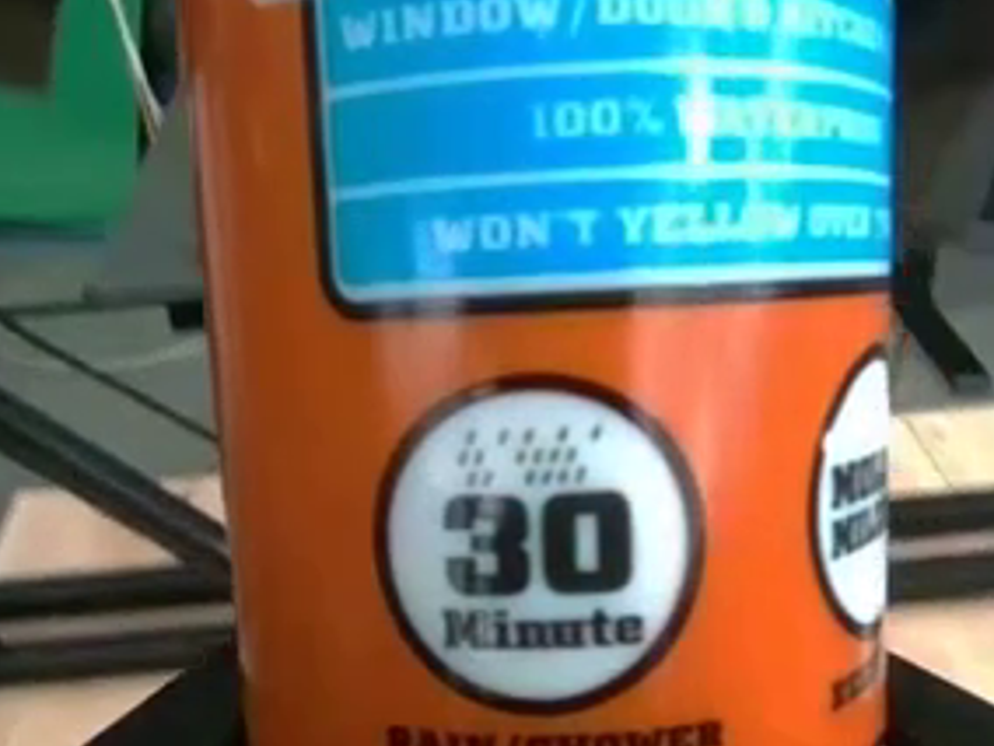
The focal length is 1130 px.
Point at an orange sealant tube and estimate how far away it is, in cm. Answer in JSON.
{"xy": [540, 26], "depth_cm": 5.9}
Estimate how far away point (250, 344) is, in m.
0.07
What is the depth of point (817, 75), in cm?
6.4
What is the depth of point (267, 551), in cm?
7.0
